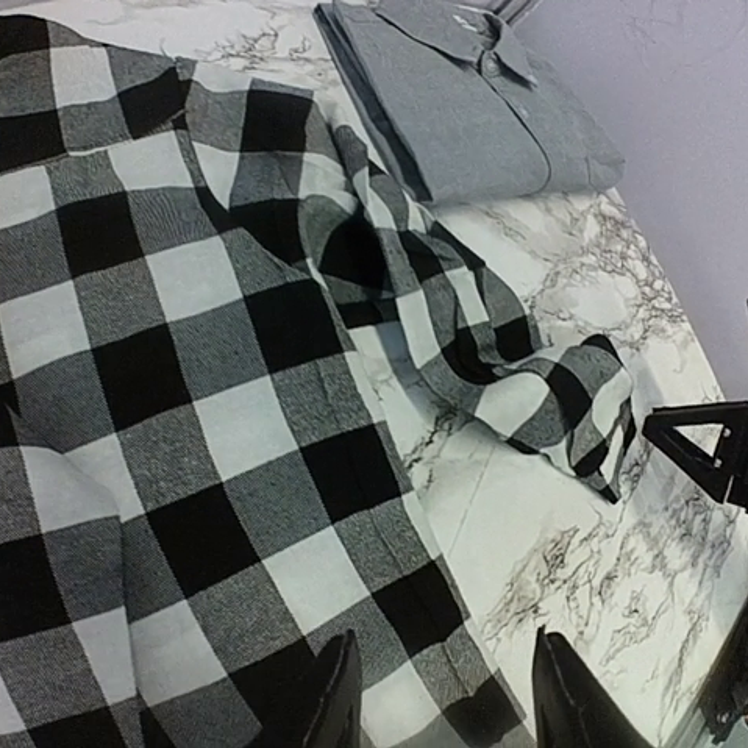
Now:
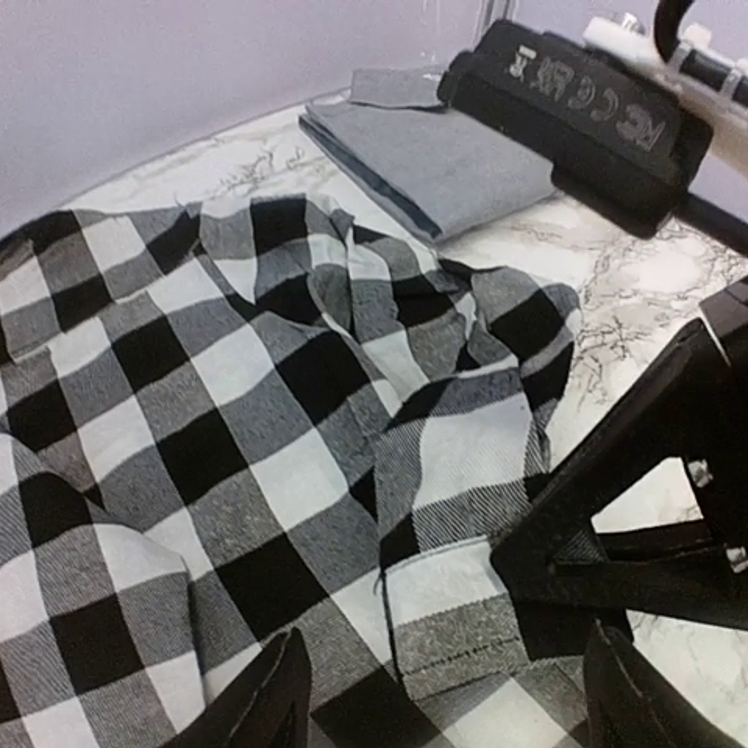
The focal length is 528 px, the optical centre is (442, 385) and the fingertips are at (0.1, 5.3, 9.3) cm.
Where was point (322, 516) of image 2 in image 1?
[262, 470]
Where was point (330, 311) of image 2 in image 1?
[314, 255]
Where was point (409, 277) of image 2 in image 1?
[403, 230]
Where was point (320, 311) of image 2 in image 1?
[305, 254]
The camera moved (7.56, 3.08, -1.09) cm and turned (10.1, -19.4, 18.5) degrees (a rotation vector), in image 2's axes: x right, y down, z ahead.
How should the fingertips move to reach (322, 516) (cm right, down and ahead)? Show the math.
Same point in image 1: (262, 470)
Lens distortion: small
With the camera's turn undone = (262, 470) rotated by (-10.1, 19.4, -18.5) degrees = (492, 588)
Disparity in x = 492 - 322 = 170 px
Pixels from centre = 492 - 442 = 50 px
Depth = (focal length * move right - pixels from centre * move ahead) / disparity = (528 * 7.56 - 50 * (-1.09)) / 170 = (3991.68 - (-54.5)) / 170 = 4046.18 / 170 = 23.8 cm
Right of the camera: about -5.6 cm
Down from the camera: about 6.1 cm
From the fingertips = (right, down, depth) - fingertips = (-5.6, 6.1, 23.8) - (0.1, 5.3, 9.3) = (-5.7, 0.8, 14.5) cm
If I closed now, would that point be between the fingertips? no
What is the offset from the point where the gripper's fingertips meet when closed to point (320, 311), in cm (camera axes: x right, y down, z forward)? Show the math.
Same point in image 1: (305, 254)
Lens distortion: small
With the camera's turn undone = (305, 254) rotated by (-10.1, 19.4, -18.5) degrees = (468, 371)
Disparity in x = 468 - 320 = 148 px
Pixels from centre = 468 - 442 = 26 px
Depth = (focal length * move right - pixels from centre * move ahead) / disparity = (528 * 7.56 - 26 * (-1.09)) / 148 = (3991.68 - (-28.34)) / 148 = 4020.02 / 148 = 27.2 cm
Right of the camera = (x - centre x) * depth / focal length = (320 - 442) * 27.2 / 528 = -6.3 cm
Down from the camera = (y - centre y) * depth / focal length = (311 - 385) * 27.2 / 528 = -3.8 cm
From the fingertips = (right, down, depth) - fingertips = (-6.3, -3.8, 27.2) - (0.1, 5.3, 9.3) = (-6.4, -9.1, 17.9) cm
If I closed now, would that point be between the fingertips? no
